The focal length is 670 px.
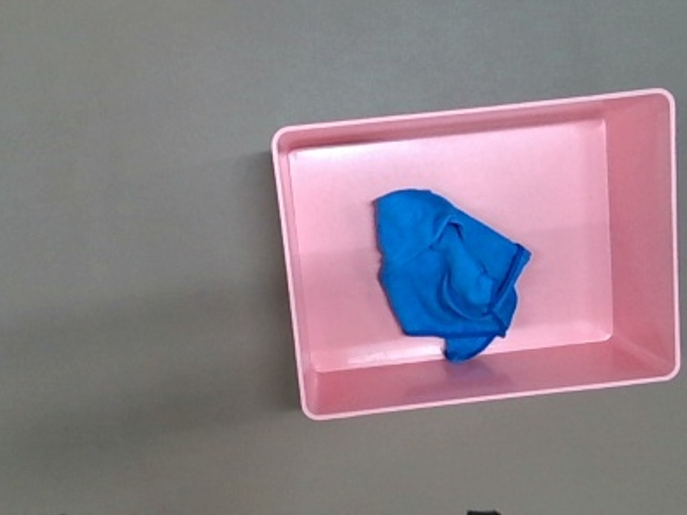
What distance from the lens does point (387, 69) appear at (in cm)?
61.0

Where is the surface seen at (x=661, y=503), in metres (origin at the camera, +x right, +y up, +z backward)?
(0.323, -0.250, -0.679)

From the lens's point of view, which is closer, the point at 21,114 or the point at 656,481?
the point at 21,114

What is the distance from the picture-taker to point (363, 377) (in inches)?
24.90

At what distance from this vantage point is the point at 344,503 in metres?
0.66

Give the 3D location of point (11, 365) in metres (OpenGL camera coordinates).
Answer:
(-0.321, -0.104, -0.624)

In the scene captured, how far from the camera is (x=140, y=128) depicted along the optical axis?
1.982 ft

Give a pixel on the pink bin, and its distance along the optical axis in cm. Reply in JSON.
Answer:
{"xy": [294, 282], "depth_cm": 58.5}

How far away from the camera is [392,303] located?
643 mm

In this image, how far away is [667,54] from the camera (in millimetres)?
623

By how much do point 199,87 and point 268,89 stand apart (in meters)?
0.06

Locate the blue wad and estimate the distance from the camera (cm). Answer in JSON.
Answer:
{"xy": [449, 277], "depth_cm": 62.6}

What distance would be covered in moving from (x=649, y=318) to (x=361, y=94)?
0.33 metres

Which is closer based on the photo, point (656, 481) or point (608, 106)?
point (608, 106)

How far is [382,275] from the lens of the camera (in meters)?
0.64

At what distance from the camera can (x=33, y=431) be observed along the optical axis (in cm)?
63.4

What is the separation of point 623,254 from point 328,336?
28.6 centimetres

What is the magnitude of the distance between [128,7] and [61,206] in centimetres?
18.9

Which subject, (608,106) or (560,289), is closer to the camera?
(608,106)
